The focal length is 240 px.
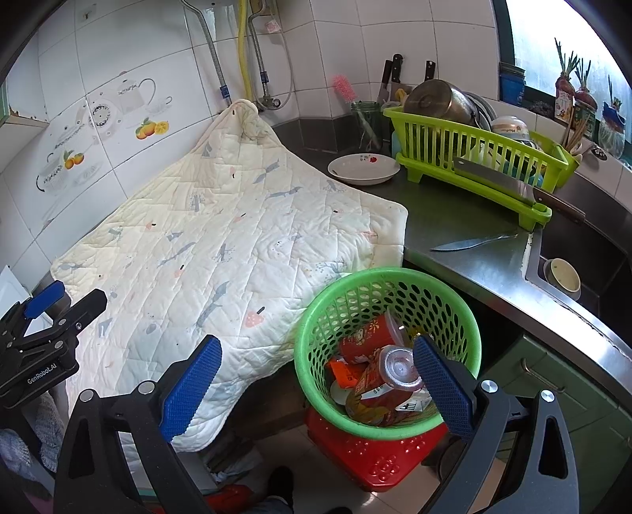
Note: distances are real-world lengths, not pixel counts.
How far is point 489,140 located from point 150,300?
0.713 m

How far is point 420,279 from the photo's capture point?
14.99 inches

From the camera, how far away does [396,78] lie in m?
0.612

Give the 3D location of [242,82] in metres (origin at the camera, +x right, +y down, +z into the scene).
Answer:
(-0.226, -0.581, 0.566)

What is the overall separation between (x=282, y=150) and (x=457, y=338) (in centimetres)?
61.9

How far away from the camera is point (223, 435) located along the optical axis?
2.651 ft

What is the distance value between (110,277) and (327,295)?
0.560 metres

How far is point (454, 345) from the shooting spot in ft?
1.105

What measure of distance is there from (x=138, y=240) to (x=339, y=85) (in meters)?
0.748

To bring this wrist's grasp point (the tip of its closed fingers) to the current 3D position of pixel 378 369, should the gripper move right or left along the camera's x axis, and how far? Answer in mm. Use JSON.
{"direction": "right", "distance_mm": 74}

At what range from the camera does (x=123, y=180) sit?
1.588 ft

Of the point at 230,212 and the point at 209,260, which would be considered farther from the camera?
the point at 230,212

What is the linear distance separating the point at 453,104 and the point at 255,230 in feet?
1.631

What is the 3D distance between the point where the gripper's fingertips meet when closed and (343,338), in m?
0.350

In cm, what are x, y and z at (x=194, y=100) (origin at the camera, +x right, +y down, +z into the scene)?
(-35.2, -48.9, 51.4)

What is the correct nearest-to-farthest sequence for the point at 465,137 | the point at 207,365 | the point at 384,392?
the point at 207,365
the point at 384,392
the point at 465,137

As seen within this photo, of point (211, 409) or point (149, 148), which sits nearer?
point (211, 409)

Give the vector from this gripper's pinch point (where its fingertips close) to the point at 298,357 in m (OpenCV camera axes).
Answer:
(-0.024, 0.084, 0.188)

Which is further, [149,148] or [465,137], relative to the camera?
[149,148]

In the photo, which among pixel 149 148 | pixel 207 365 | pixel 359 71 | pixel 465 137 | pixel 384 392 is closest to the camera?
pixel 207 365

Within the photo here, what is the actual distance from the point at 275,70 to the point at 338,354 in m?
0.862

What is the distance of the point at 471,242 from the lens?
373mm

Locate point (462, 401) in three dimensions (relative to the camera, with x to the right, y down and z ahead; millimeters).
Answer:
(49, 44, 61)

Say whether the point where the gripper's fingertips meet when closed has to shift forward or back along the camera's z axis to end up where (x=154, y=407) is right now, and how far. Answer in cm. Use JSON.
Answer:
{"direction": "back", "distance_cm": 7.3}

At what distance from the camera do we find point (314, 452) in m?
0.769

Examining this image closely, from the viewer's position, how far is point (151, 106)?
0.436m

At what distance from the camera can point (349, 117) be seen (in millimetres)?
691
